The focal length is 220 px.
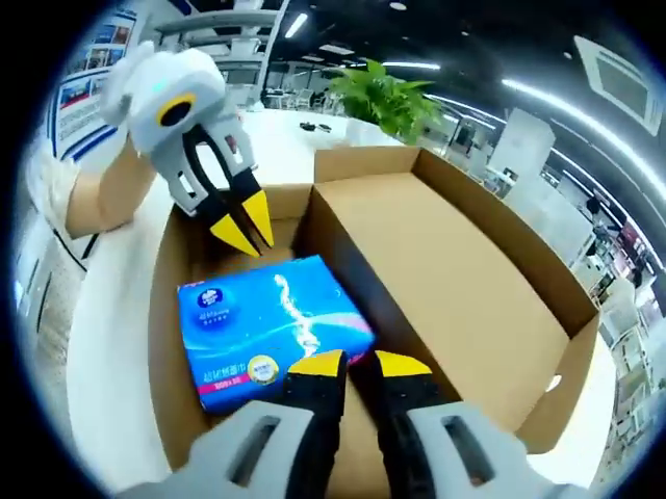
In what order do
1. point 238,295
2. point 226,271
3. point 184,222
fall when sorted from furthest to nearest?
1. point 226,271
2. point 184,222
3. point 238,295

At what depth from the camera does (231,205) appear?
15.7cm

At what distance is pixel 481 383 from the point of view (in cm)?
9.6

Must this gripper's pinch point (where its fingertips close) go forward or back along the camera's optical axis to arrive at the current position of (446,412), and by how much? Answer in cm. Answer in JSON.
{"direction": "back", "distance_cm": 7.6}

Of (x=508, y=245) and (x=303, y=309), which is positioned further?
(x=508, y=245)

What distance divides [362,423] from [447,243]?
16.9 centimetres

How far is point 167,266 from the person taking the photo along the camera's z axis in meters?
0.124

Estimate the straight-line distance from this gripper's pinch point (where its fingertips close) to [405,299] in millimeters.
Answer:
35

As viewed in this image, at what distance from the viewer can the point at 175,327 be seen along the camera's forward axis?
0.114 m

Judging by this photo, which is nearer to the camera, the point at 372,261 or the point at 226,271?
the point at 372,261

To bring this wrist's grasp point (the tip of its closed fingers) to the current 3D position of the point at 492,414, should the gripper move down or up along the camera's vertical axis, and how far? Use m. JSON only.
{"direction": "down", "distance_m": 0.040}

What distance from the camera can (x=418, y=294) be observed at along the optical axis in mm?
138

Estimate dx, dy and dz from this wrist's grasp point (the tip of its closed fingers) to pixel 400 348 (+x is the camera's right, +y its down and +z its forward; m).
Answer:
(0.021, 0.008, 0.003)

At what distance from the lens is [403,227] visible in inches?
7.25

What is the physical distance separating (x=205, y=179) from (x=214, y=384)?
14.8 centimetres

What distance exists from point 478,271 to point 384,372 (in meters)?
0.122

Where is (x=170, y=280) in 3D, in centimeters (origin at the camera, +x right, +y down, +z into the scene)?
(-14.1, 2.1, 12.6)

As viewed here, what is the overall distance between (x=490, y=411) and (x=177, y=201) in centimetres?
26.3

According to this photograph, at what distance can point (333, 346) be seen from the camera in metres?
0.134

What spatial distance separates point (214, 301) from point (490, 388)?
19.2cm

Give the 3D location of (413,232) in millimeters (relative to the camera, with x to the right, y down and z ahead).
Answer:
(53, -17, 181)

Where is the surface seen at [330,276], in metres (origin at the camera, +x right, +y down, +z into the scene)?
(-0.017, 0.019, 0.175)

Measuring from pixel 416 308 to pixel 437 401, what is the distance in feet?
0.239

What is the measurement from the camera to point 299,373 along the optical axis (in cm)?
8.4

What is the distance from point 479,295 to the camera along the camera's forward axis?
0.466ft

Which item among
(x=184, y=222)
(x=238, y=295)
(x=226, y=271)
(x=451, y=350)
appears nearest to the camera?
(x=451, y=350)

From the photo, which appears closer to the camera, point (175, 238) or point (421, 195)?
point (175, 238)
